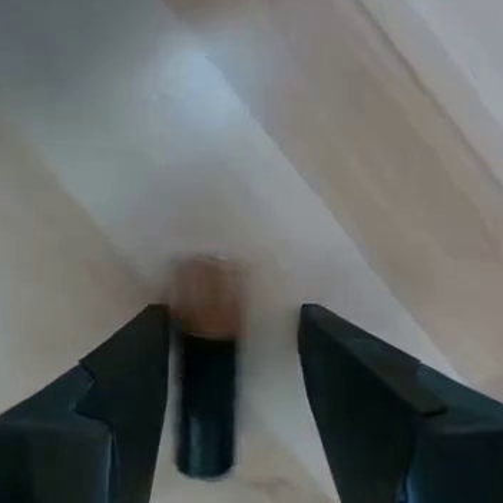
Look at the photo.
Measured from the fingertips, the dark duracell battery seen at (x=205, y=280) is 0.013 meters away.
